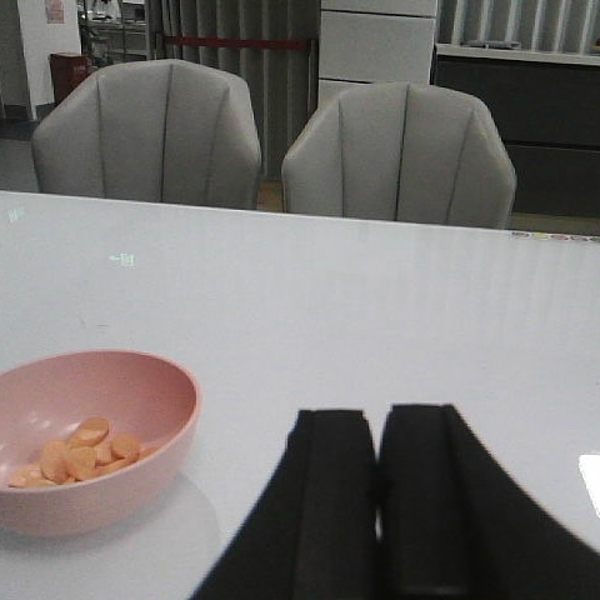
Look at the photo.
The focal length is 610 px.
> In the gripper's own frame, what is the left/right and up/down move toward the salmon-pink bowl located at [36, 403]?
You'd move 20.1 centimetres left and 12.7 centimetres down.
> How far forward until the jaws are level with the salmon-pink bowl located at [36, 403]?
Roughly 22.7 centimetres.
